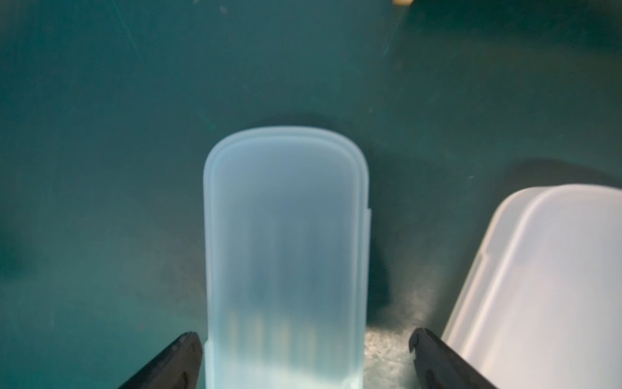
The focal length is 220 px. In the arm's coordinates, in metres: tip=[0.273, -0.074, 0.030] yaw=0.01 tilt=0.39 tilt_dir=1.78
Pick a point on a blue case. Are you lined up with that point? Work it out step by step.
Blue case: at (286, 236)
Spot straight below the gripper: (311, 305)
Gap right in the picture ≈ -0.013 m
Gap up in the picture ≈ 0.034 m
Picture right, in the arm's axes = (cos(yaw), sin(yaw)) = (cos(0.01), sin(0.01)) = (1.000, 0.010)
Picture up, in the arm's axes = (-sin(yaw), cos(yaw)) = (-0.010, 1.000)
Move = gap right · picture right + gap up · picture up = -0.013 · (1.000, 0.010) + 0.034 · (-0.010, 1.000) = (-0.013, 0.034) m
Target = tip + move = (0.273, -0.074) + (-0.013, 0.034) = (0.260, -0.040) m
Length of the move = √((-0.013)² + 0.034²) = 0.036 m
Lined up (within 0.02 m)? 0.036 ≥ 0.02, so no
